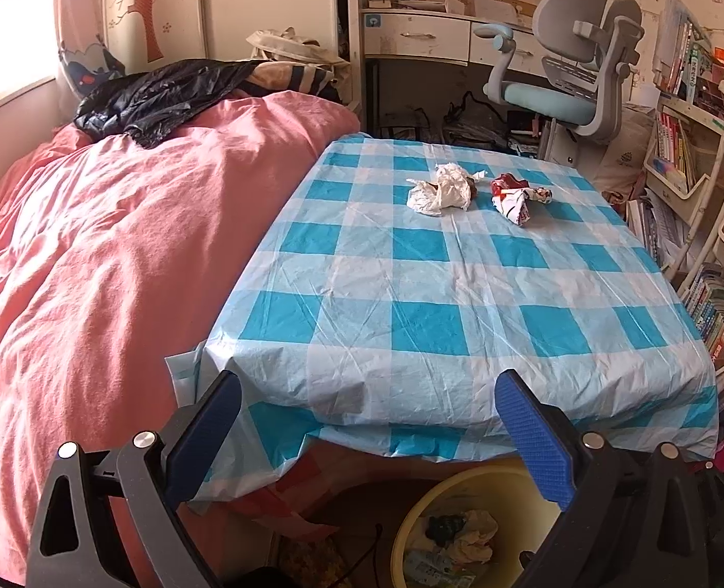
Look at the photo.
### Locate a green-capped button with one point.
I can't find the green-capped button in this picture.

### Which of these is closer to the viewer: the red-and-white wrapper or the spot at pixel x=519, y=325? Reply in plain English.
The spot at pixel x=519, y=325 is closer to the camera.

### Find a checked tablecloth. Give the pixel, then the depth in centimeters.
x=418, y=279, 27.5 cm

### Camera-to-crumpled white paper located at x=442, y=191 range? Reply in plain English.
Close to 36.3 cm.

